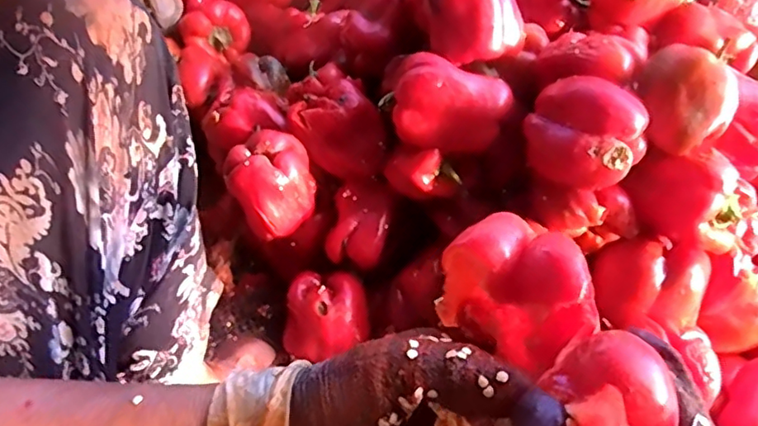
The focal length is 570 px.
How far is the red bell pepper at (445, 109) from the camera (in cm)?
55.2
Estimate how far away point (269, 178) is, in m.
0.590
